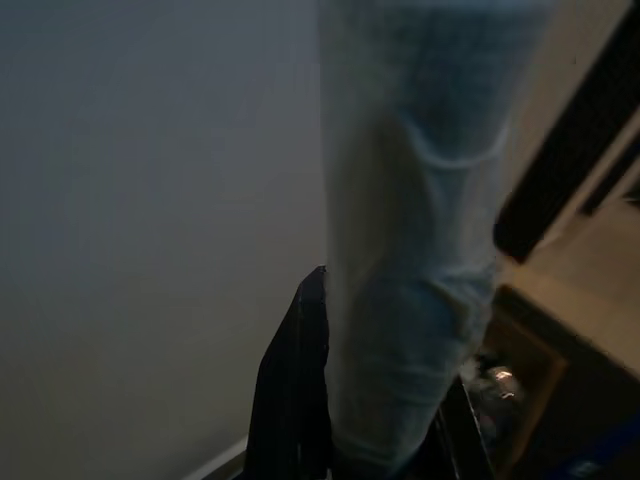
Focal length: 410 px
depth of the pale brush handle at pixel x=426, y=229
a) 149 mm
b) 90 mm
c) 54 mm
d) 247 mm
c)

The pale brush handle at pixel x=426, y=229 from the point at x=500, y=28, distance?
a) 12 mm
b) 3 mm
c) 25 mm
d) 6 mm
c)

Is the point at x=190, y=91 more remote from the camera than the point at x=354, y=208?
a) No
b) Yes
b)

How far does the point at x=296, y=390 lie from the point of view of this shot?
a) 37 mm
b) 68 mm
b)

